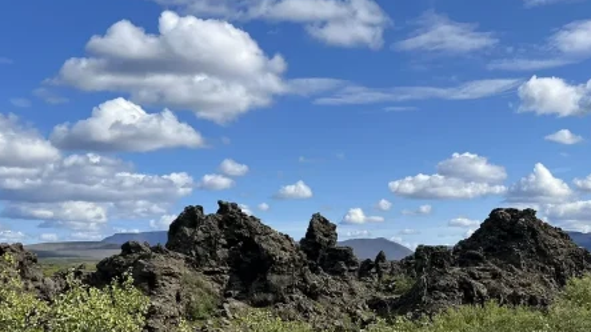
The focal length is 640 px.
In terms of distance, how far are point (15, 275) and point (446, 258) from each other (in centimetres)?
5277

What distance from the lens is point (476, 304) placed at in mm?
59256

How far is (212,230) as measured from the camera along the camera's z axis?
72.5 m

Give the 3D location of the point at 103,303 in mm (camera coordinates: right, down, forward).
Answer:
(-6642, 4828, 22799)

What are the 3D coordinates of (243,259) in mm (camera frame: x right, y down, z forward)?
(-5709, 10509, 71724)

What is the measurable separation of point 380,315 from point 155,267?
75.4 ft

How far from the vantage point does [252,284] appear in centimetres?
6829

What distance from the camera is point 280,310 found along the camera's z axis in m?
61.8

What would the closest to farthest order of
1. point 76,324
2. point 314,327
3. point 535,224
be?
point 76,324
point 314,327
point 535,224

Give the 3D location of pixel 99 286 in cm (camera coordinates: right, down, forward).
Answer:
(-1917, 1195, 6463)

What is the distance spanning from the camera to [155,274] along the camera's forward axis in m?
61.7

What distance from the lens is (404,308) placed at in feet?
204

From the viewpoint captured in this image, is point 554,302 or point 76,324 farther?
point 554,302

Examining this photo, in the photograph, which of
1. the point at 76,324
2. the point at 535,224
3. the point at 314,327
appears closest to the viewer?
the point at 76,324

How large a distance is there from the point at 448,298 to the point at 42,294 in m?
38.8

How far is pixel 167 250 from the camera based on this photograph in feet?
227

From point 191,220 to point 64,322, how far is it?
51.4 m

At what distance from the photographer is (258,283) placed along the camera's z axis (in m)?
68.1

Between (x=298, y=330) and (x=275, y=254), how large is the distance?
28.7 m

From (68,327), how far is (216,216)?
5227 cm

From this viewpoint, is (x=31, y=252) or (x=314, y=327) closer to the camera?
(x=314, y=327)

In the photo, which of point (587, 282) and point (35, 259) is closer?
point (587, 282)

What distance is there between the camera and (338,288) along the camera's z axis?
2849 inches
